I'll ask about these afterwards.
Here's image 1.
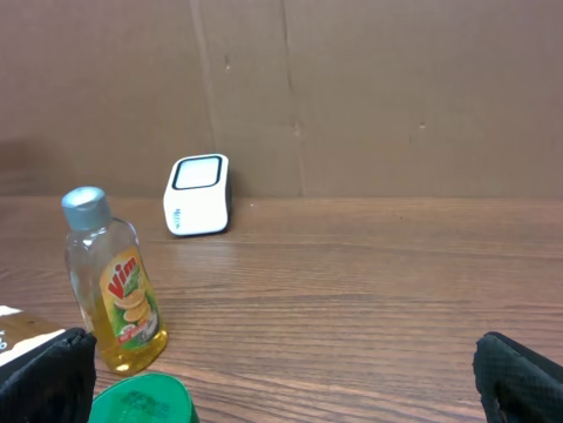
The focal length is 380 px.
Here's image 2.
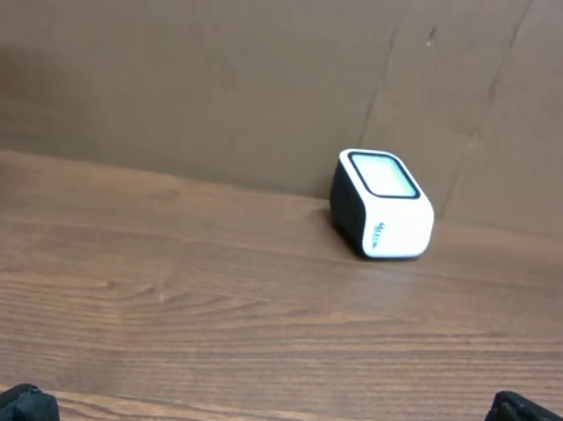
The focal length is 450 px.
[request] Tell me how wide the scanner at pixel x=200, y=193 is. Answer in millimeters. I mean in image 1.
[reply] The true width of the scanner at pixel x=200, y=193 is 94 millimeters.
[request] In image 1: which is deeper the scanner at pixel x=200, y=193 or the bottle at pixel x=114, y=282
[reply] Between the scanner at pixel x=200, y=193 and the bottle at pixel x=114, y=282, the one lying at greater depth is the scanner.
